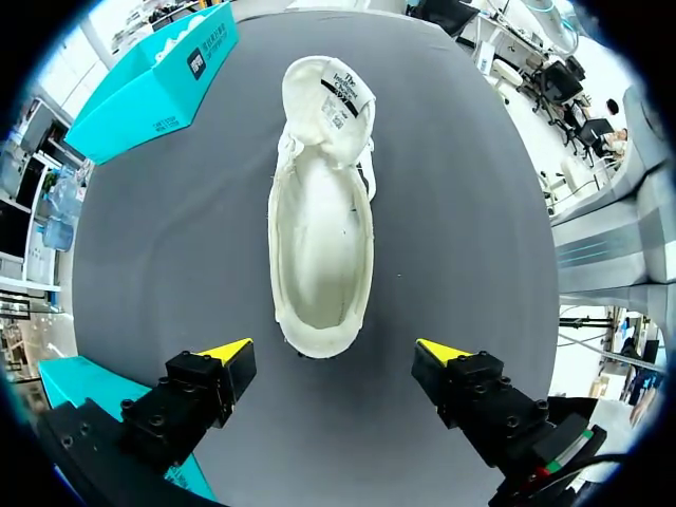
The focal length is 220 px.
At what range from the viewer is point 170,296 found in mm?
222

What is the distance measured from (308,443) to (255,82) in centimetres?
55.4

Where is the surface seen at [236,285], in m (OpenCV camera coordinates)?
(-0.112, 0.030, 0.231)

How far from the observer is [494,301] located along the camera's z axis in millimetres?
247

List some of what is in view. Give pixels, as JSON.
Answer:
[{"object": "white shoe", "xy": [322, 211]}]

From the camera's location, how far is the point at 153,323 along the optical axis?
0.214 meters

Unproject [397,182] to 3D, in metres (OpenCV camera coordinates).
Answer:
(0.078, -0.096, 0.262)

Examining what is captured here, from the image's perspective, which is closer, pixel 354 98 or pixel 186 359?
pixel 186 359

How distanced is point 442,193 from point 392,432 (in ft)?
1.044

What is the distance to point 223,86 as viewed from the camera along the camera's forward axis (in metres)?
0.280

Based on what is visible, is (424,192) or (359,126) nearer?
(359,126)

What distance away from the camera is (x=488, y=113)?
308mm

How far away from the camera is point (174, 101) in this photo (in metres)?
0.203

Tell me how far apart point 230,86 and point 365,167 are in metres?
0.307

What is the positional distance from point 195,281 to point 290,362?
14.6cm

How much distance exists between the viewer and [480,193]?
270 mm

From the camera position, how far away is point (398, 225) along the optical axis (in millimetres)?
253
